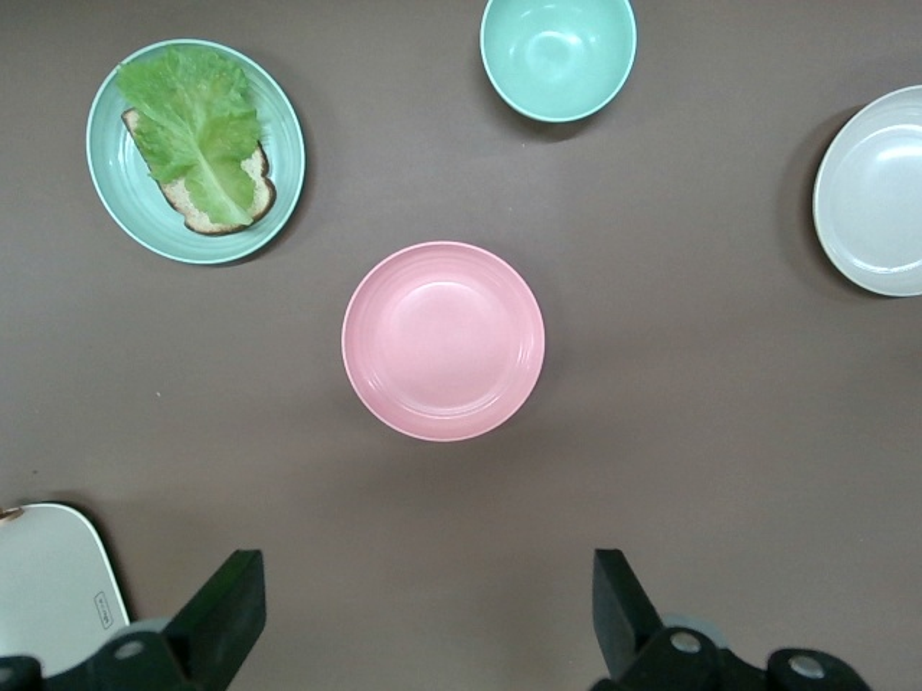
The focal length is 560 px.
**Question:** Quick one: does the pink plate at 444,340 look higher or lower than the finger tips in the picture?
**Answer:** higher

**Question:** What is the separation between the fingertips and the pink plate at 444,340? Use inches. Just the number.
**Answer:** 16

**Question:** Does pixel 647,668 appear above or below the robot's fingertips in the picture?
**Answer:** below

